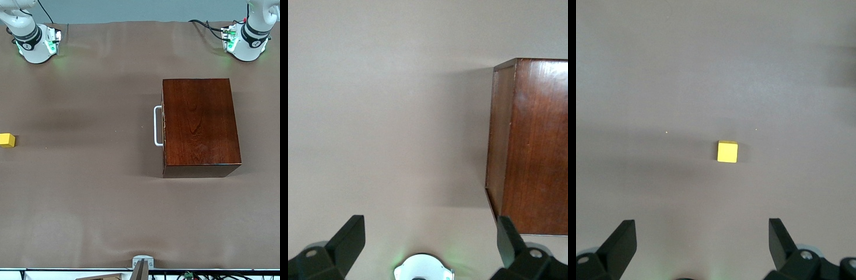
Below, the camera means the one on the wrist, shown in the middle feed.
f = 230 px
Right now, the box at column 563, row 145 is thirty-four centimetres from the gripper tips.
